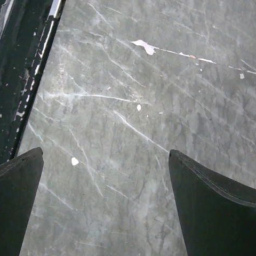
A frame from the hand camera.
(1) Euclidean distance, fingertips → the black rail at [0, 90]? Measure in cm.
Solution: The gap between the jaw tips and the black rail at [0, 90] is about 21.8 cm.
